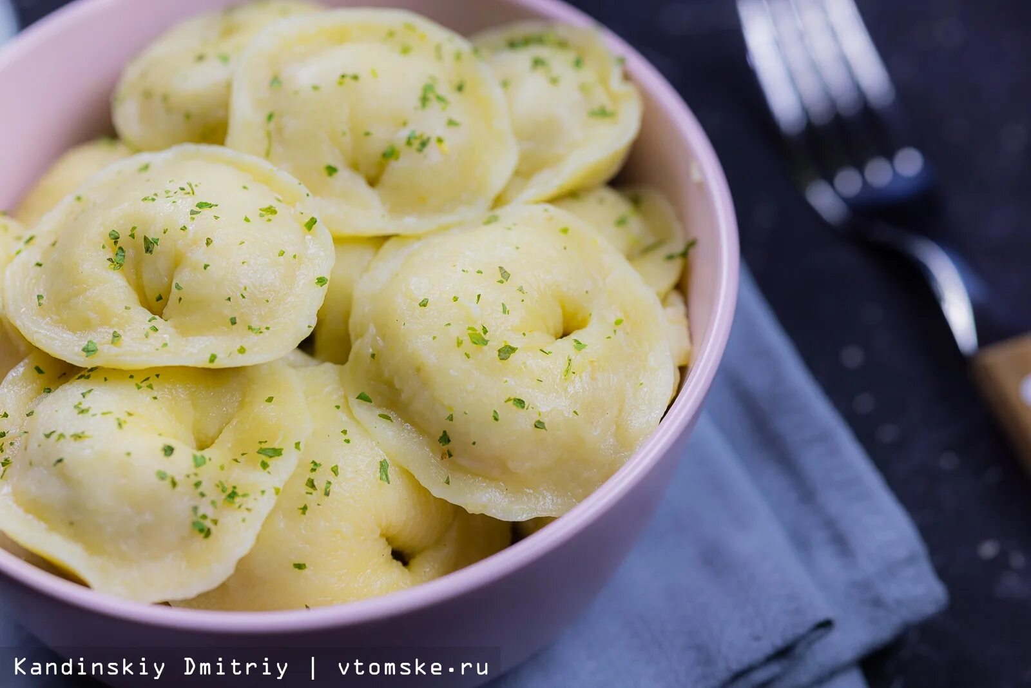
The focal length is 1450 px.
Tell me the distance from the camera to the pale yellow dumpling near (350, 521). Use centimeters. No need to be exact. Answer in a sentence. -> The pale yellow dumpling near (350, 521) sits about 20 cm away.
Guess how far the point at (274, 553) is from the lens. Use centimeters. No need to be exact. Answer in a sentence. -> It's about 19 cm away.
How far off is the point at (50, 69) from the pale yellow dumpling near (350, 521), in centimeters? No need to be exact. Answer in a sentence. -> My estimate is 10 cm.
How far is the point at (50, 69) from where the picture was taken, in centimeters? No need to be exact. Tell me briefly. -> 25 cm or so.
distance the point at (583, 124) and the point at (274, 553)
Use centimeters. No need to be exact. Tell me briefly. -> Approximately 9 cm.
Has the point at (583, 124) got more than 13 cm of space between it and the camera? (Y/N) -> Y.
In this picture, how far from the camera is the point at (522, 71), in centimeters? No need to be exact. Tell me briefly. -> Roughly 24 cm.
